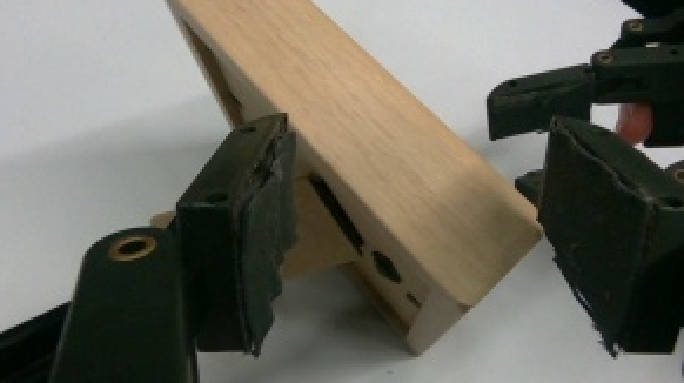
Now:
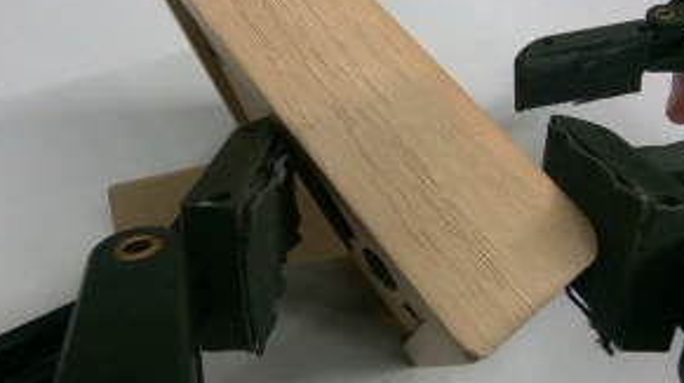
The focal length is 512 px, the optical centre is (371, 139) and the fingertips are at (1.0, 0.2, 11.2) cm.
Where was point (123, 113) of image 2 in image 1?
[148, 152]
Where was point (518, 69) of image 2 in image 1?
[489, 106]
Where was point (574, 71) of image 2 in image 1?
[535, 107]
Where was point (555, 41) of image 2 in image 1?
[519, 82]
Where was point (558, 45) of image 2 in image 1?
[521, 86]
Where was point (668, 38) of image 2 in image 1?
[608, 78]
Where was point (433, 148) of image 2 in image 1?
[425, 169]
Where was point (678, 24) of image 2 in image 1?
[615, 66]
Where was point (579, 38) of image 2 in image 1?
[538, 80]
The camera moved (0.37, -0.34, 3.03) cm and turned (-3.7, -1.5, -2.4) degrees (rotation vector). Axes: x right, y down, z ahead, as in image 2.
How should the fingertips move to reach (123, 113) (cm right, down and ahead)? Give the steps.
Same point in image 1: (148, 152)
Lens distortion: small
Corrected for the turn = (148, 152) rotated by (3.7, 1.5, 2.4) degrees = (164, 110)
Parallax in x = 164 - 123 = 41 px
Pixels from centre = 164 - 371 = -207 px
Depth = (focal length * move right - pixels from centre * move ahead) / parallax = (512 * 0.37 - (-207) * 3.03) / 41 = (189.44 - (-627.21)) / 41 = 816.65 / 41 = 19.9 cm
Right of the camera = (x - centre x) * depth / focal length = (123 - 371) * 19.9 / 512 = -9.6 cm
Down from the camera = (y - centre y) * depth / focal length = (113 - 139) * 19.9 / 512 = -1.0 cm
From the fingertips = (right, down, depth) - fingertips = (-9.6, -1.0, 19.9) - (1.0, 0.2, 11.2) = (-10.6, -1.2, 8.7) cm
Between the fingers? no
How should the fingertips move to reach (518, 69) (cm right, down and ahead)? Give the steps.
Same point in image 1: (489, 106)
Lens distortion: small, but the shift is too small to rely on once the turn is undone
Depth by eye: about 15.4 cm
Right of the camera = (x - centre x) * depth / focal length = (518 - 371) * 15.4 / 512 = 4.4 cm
Down from the camera = (y - centre y) * depth / focal length = (69 - 139) * 15.4 / 512 = -2.1 cm
From the fingertips = (right, down, depth) - fingertips = (4.4, -2.1, 15.4) - (1.0, 0.2, 11.2) = (3.4, -2.3, 4.2) cm
Between the fingers? no
